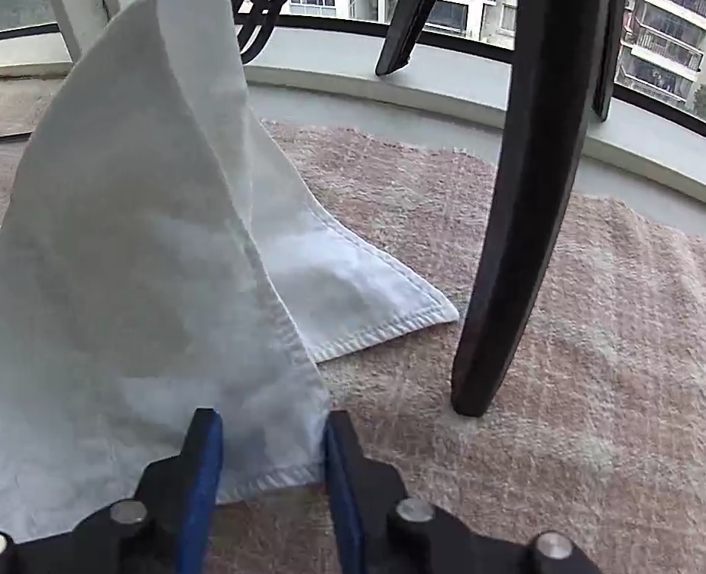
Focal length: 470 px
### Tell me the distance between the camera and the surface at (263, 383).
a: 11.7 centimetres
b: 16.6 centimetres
a

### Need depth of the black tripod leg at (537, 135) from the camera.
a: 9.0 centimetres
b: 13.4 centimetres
a

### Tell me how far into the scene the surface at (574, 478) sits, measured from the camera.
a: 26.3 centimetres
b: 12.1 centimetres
b

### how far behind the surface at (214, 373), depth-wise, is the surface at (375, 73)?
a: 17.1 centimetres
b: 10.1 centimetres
b

